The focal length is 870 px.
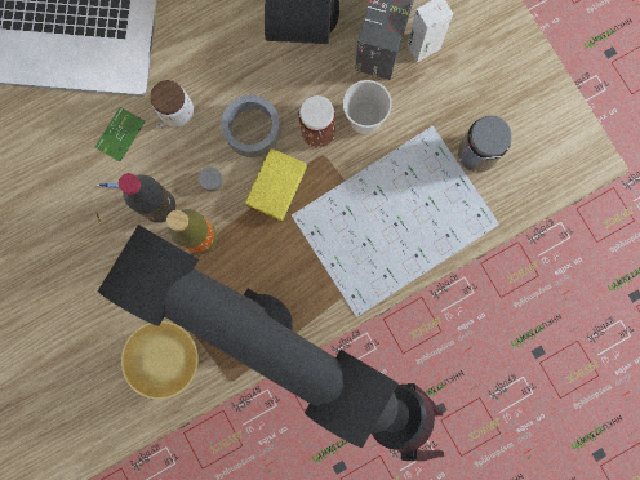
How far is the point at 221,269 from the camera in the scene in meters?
1.512

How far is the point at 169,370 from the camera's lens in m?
1.492

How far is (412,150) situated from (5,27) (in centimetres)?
76.4

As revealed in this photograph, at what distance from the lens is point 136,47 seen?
1.549m

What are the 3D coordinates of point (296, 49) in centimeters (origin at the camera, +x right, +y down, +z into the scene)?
(-4.3, -34.3, 155.6)

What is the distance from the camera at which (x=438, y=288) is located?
2.352m

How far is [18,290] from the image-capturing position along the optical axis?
59.68 inches

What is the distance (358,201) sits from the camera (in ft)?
4.989

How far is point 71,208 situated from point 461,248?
68.6cm

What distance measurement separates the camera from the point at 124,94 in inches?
60.82

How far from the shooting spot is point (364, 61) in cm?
148.4

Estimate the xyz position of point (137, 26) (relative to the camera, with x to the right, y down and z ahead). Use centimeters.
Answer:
(-32.9, -38.4, 155.3)
